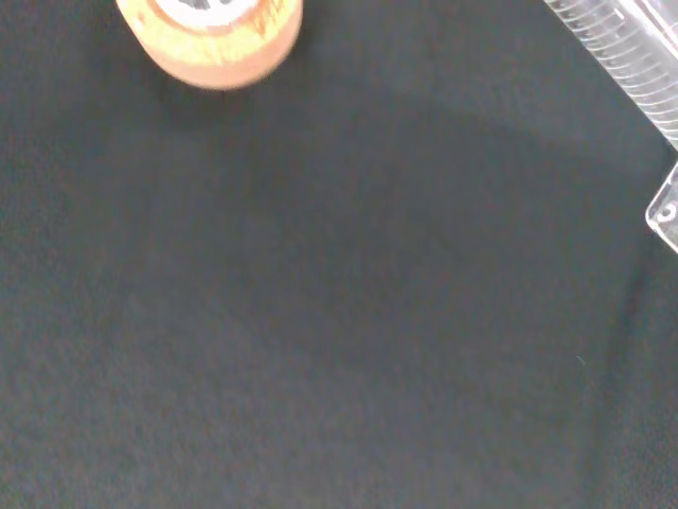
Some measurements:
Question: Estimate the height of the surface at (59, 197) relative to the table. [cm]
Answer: around 0.0 cm

